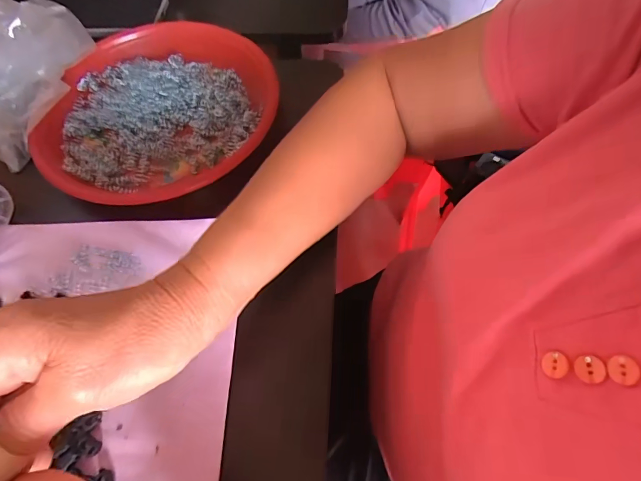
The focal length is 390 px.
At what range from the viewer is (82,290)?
32.7 centimetres

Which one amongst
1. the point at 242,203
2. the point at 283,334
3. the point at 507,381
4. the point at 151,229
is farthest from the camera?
the point at 283,334

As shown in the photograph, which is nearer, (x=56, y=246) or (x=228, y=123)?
(x=56, y=246)

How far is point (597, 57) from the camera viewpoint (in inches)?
7.17

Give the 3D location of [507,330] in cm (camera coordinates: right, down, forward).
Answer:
(9.8, 4.7, 19.9)

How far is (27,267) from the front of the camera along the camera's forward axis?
1.124 feet

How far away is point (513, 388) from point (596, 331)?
4.9 centimetres

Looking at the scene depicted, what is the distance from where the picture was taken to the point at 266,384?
441 millimetres

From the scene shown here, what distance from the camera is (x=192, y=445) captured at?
27.1 cm

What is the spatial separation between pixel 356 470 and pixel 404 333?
143 mm

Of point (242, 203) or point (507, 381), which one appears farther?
point (242, 203)

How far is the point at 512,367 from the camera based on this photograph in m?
0.196

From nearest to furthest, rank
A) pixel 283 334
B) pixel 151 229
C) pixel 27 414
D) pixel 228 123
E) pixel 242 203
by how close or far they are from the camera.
pixel 27 414, pixel 242 203, pixel 151 229, pixel 228 123, pixel 283 334

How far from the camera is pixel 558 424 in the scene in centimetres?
17.5

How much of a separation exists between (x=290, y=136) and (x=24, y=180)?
297mm

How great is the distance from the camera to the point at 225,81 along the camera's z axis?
42.5 cm

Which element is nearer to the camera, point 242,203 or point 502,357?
point 502,357

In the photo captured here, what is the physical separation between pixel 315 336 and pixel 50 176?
322 millimetres

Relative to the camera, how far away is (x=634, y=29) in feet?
0.552

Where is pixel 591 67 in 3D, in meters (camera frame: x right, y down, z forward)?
(0.136, -0.086, 0.185)

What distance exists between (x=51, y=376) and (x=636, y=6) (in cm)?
30.1

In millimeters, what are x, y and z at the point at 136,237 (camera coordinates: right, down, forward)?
(-159, -3, 344)

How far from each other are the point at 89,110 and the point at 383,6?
0.626m
